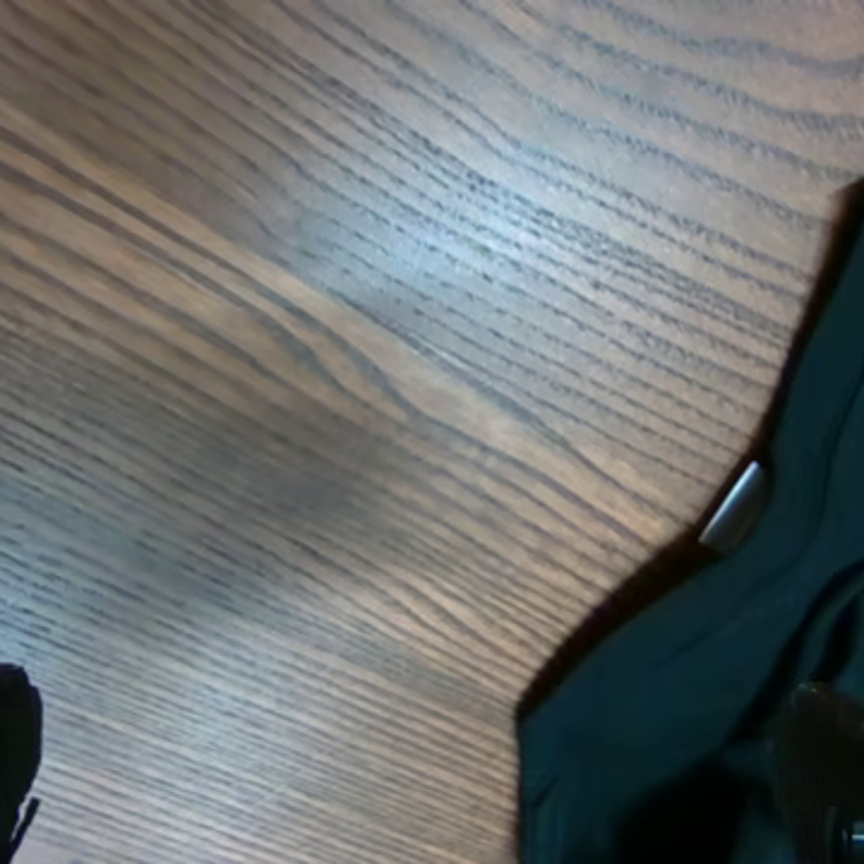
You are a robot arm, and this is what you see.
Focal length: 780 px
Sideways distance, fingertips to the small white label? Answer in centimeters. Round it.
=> right by 9 centimetres
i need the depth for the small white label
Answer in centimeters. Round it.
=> approx. 21 centimetres
